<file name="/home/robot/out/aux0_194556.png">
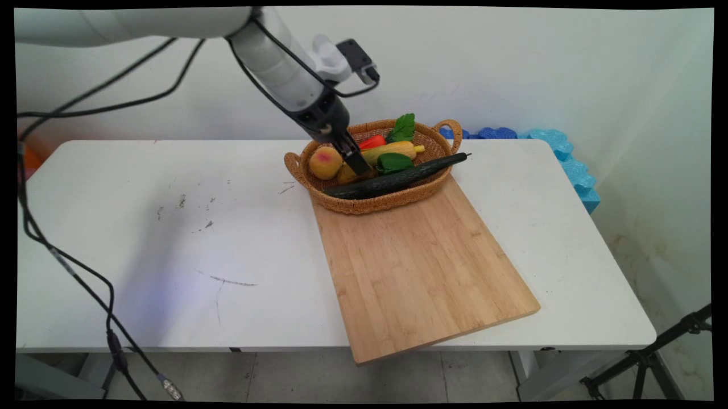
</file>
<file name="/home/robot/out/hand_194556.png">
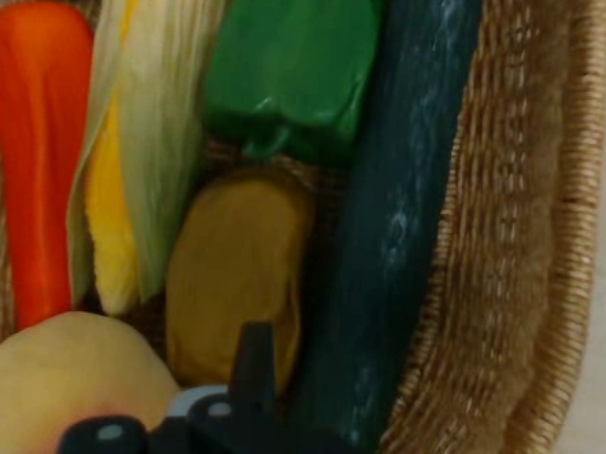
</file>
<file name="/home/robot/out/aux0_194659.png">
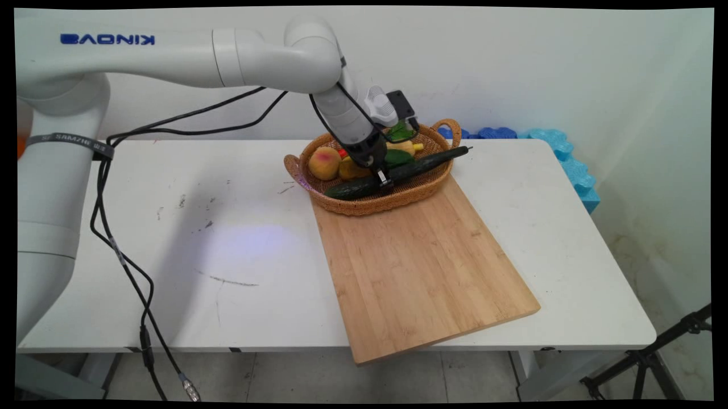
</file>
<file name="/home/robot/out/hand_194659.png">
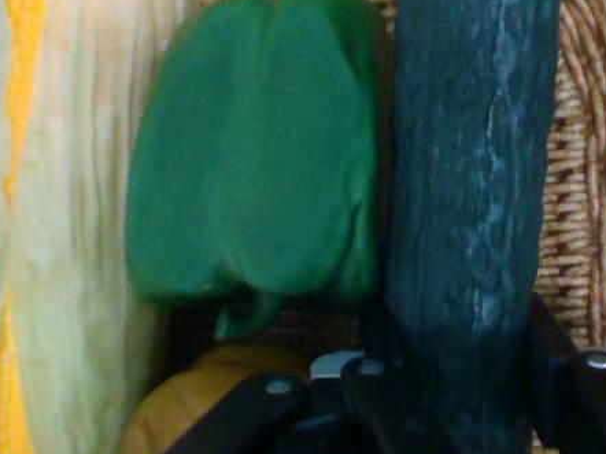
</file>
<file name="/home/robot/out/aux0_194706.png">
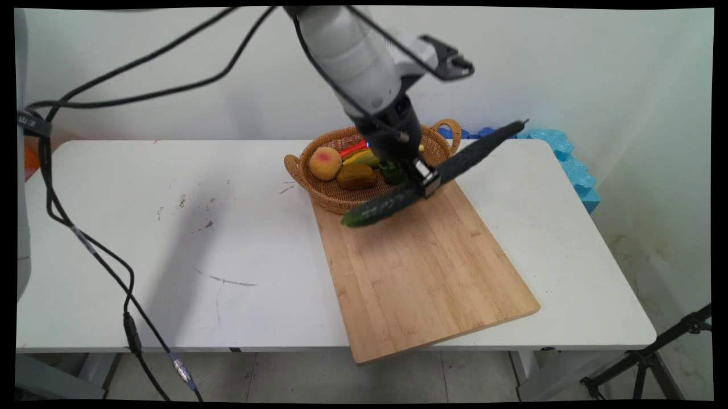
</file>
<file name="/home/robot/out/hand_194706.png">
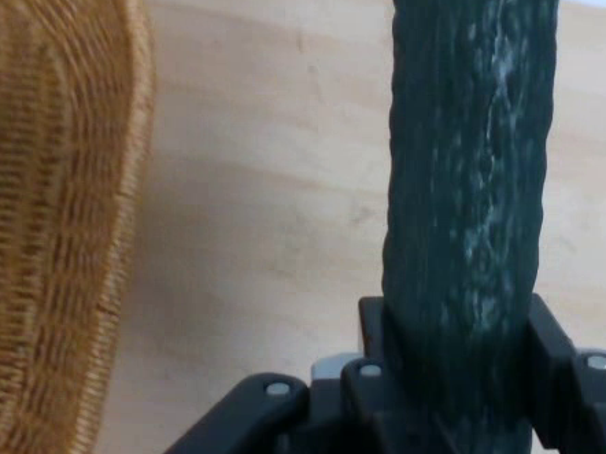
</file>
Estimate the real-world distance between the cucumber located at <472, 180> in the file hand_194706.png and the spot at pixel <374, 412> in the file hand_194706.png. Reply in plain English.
My estimate is 5.5 centimetres.
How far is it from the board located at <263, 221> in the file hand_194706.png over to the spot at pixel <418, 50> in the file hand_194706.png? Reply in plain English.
Roughly 23.6 centimetres.
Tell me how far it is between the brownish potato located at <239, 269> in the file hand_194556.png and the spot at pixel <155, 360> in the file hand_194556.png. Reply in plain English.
4.6 centimetres or so.
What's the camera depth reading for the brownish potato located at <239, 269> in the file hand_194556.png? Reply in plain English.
That's 31.0 centimetres.
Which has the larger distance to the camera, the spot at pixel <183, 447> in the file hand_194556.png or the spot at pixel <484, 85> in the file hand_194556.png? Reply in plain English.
The more distant is the spot at pixel <484, 85> in the file hand_194556.png.
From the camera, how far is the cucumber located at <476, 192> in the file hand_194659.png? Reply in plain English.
Estimated at 16.3 centimetres.
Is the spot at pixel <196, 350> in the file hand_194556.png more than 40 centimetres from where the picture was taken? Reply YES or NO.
NO.
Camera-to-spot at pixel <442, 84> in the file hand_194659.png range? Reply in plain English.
About 16.2 centimetres from the camera.
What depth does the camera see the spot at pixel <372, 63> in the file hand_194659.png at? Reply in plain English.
About 17.8 centimetres.
